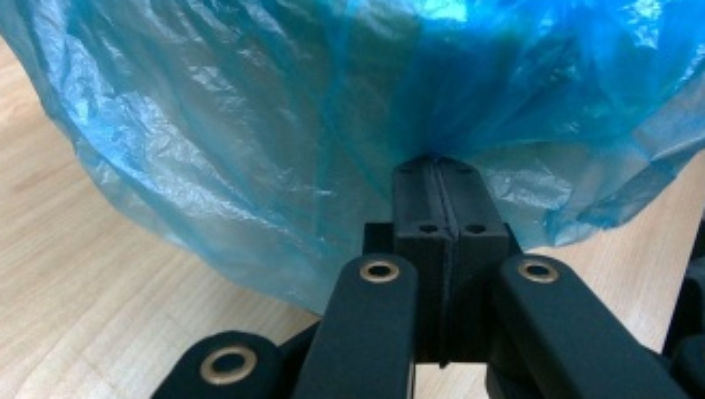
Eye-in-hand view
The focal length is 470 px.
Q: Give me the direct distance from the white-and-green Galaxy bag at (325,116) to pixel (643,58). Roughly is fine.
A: not visible
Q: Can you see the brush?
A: no
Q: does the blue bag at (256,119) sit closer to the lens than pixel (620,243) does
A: yes
